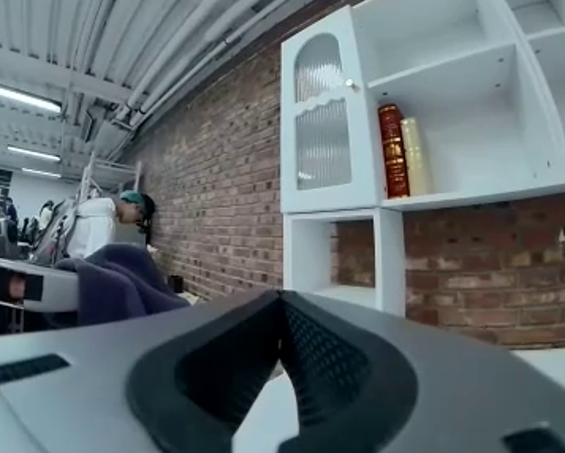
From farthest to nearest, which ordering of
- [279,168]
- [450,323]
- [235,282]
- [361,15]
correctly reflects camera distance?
[235,282]
[279,168]
[450,323]
[361,15]

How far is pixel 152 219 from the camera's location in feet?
7.769

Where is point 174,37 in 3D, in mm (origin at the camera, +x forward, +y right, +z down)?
(1279, -790, -1308)

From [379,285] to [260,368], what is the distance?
507mm

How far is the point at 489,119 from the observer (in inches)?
20.45

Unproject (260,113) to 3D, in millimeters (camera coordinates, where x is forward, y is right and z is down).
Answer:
(1292, -134, -660)

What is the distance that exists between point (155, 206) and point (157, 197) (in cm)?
10.0

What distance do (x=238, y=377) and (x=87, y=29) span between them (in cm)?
285.3

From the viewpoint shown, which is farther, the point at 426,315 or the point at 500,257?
the point at 426,315

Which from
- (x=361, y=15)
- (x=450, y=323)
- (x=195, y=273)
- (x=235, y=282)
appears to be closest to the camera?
(x=361, y=15)

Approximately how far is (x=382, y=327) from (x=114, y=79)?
3539mm

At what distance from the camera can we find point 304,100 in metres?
0.671

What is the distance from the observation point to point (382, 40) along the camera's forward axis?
65.5cm

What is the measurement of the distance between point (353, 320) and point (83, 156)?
16.860ft

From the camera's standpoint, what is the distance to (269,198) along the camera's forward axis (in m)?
1.217

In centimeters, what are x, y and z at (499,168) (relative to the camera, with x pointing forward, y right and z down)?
(52.0, 61.3, -13.4)

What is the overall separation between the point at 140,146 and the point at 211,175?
219.8 cm

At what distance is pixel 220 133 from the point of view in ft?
5.130

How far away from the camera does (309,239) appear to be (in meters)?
0.789

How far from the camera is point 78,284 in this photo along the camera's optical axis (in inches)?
6.03

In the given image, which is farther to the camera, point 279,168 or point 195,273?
point 195,273

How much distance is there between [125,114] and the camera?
2.384 metres

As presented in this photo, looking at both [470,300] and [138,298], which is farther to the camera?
[470,300]
